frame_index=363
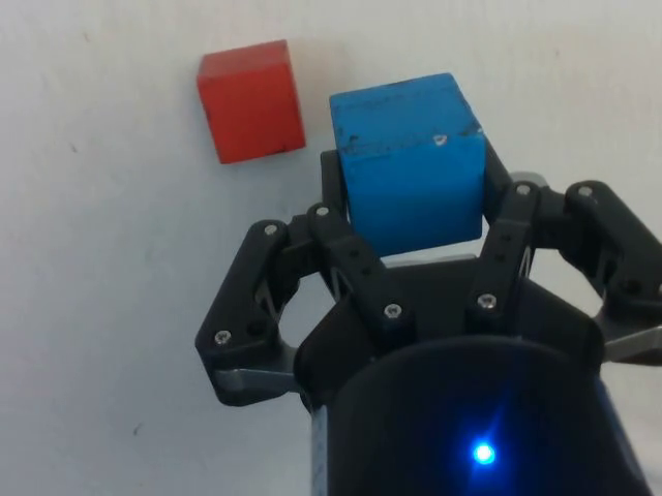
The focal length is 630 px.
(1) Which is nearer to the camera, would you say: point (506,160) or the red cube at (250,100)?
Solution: the red cube at (250,100)
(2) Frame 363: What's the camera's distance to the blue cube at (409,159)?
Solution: 200 mm
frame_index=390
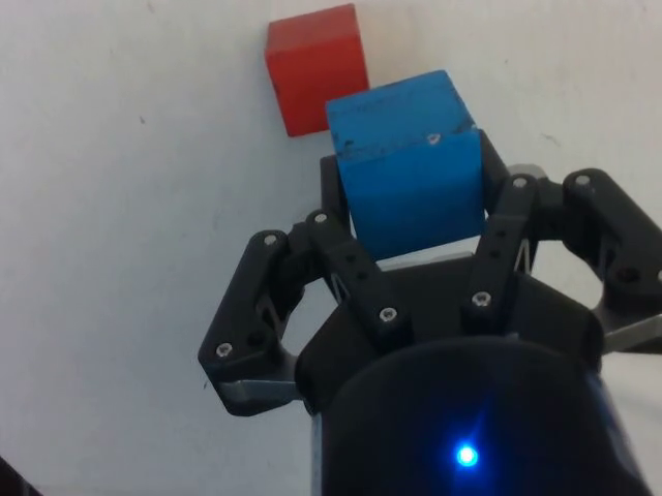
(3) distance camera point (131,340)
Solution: 510 mm
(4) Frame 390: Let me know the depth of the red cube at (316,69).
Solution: 321 mm
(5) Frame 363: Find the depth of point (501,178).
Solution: 196 mm
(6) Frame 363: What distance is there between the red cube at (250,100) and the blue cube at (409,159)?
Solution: 156 mm
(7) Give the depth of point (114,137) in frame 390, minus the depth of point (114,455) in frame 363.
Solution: -138 mm
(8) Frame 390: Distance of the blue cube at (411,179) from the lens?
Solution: 205 mm
